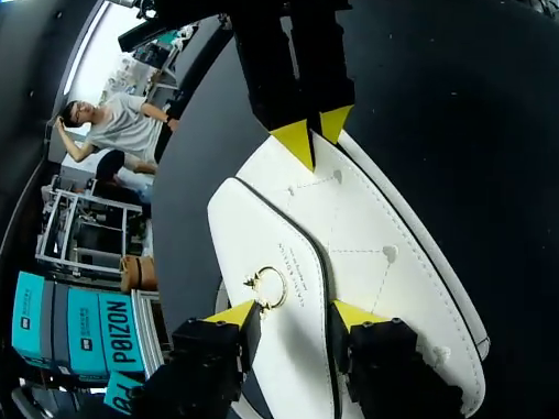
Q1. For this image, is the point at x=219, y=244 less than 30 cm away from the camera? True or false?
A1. True

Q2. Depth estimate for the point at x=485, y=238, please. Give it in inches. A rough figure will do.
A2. ~3 in

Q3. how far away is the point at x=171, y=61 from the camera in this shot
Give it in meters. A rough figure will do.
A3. ~3.20 m

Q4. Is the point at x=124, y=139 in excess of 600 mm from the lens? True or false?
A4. True

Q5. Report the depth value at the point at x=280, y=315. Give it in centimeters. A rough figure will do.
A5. ~12 cm

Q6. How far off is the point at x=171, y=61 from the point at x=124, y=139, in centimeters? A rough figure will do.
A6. ~305 cm

